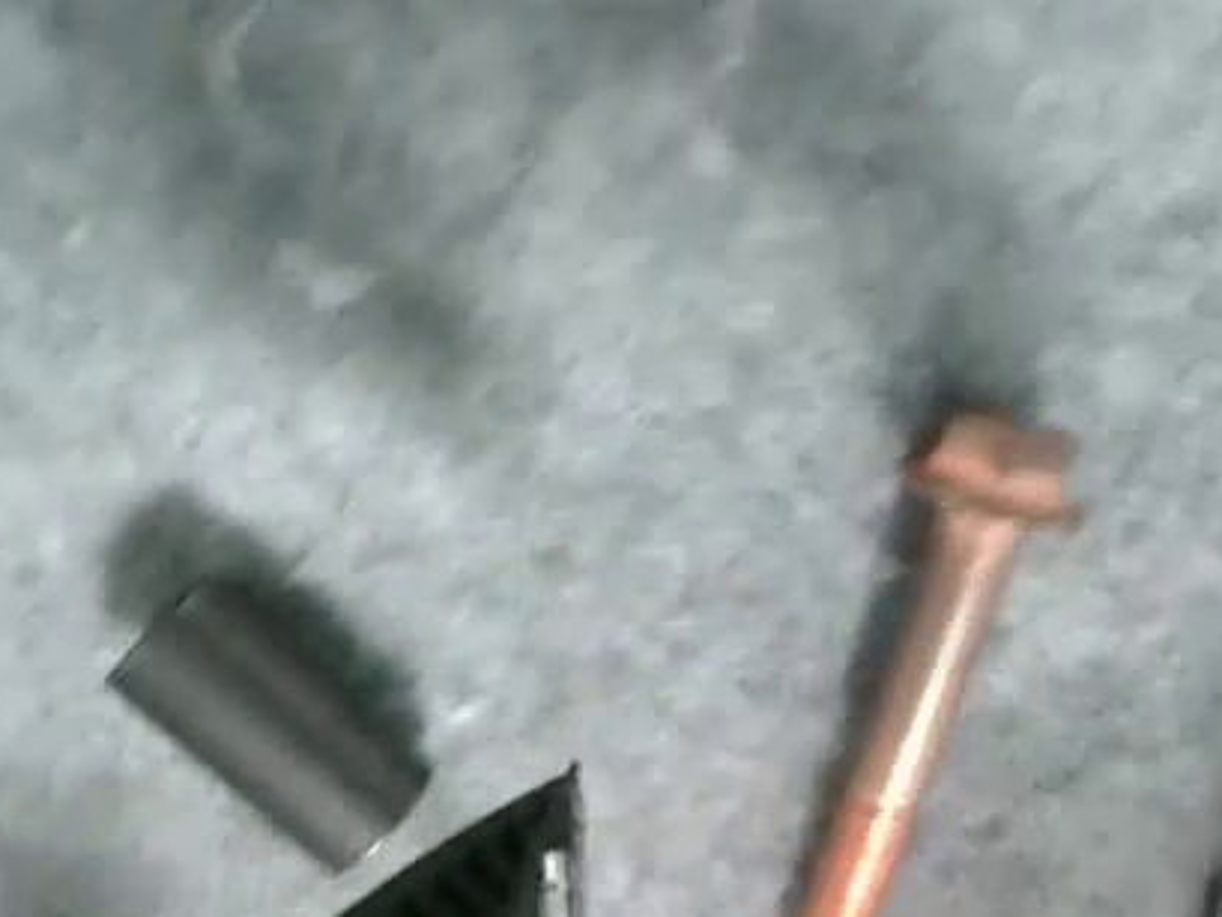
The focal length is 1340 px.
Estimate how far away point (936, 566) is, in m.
0.150
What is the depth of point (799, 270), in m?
0.147
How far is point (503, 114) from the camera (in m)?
0.140
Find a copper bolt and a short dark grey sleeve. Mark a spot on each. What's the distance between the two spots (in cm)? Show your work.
Copper bolt: pixel (930, 688), depth ~ 15.3 cm
Short dark grey sleeve: pixel (264, 721), depth ~ 14.4 cm
Gap in the image plane ~ 7.3 cm
Depth gap = 15.3 - 14.4 = 0.9 cm
Total distance = sqrt(gap in the image plane**2 + depth gap**2) = sqrt(7.3**2 + 0.9**2) = 7.4 cm
